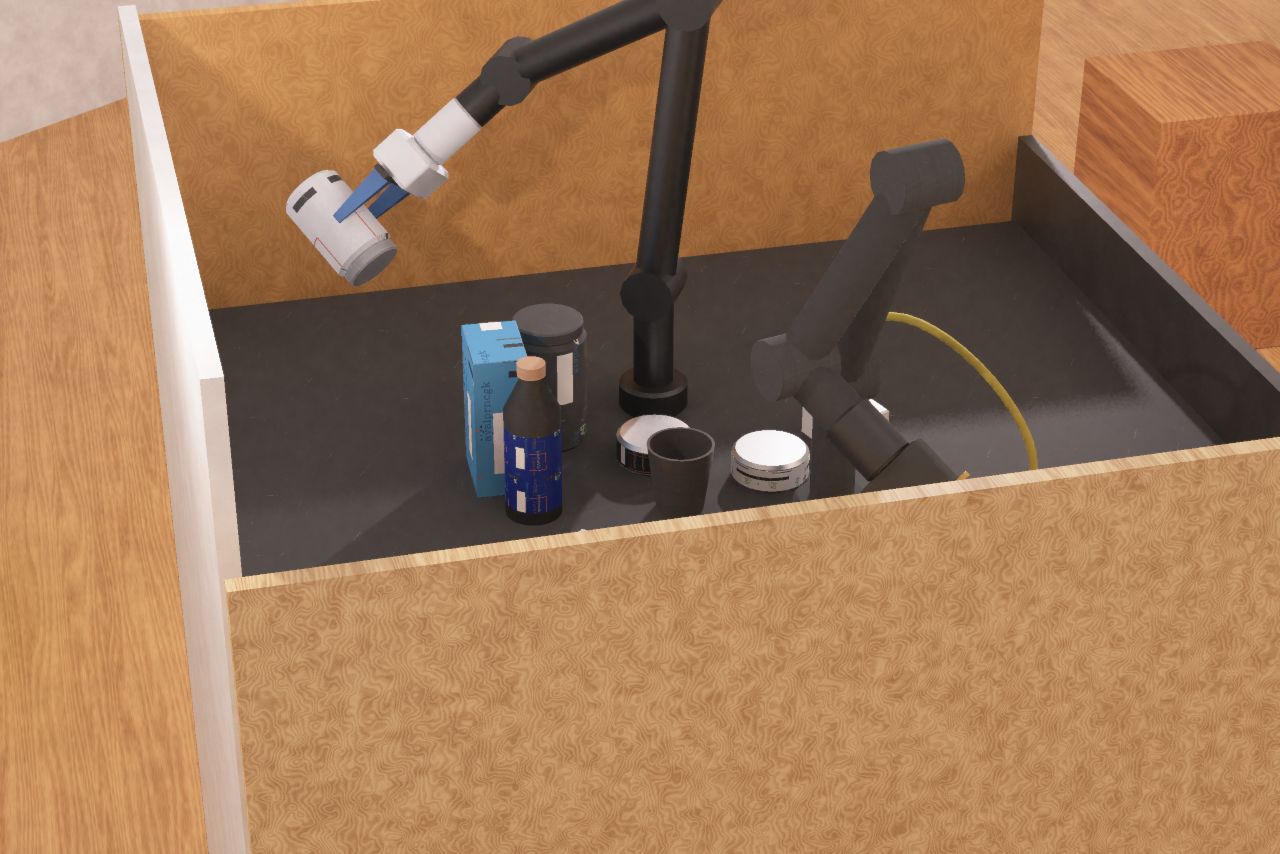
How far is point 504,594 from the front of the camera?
2.082 m

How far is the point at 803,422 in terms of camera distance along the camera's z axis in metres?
2.738

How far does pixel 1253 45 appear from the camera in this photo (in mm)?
4854

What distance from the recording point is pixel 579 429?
2.702m

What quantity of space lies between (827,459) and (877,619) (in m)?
0.346

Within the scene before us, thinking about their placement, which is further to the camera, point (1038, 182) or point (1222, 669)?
point (1038, 182)

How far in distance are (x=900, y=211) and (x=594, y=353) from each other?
738 millimetres

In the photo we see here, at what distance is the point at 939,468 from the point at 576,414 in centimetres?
52.7

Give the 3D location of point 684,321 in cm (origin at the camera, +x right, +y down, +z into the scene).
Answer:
(5.5, -13.0, 298.8)

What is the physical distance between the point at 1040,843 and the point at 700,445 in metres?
0.552

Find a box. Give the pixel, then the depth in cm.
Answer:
(488, 398), 256.3 cm

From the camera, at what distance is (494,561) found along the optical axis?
206.3cm

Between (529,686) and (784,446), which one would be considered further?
(784,446)

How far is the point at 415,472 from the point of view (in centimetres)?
266.7

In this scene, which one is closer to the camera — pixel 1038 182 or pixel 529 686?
pixel 529 686

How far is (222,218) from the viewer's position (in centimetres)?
297.3

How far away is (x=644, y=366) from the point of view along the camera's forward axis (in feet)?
9.034

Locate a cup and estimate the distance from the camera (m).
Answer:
(680, 470), 2.545 m

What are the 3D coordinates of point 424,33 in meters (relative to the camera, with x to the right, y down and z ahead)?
(-0.260, -0.475, 2.924)
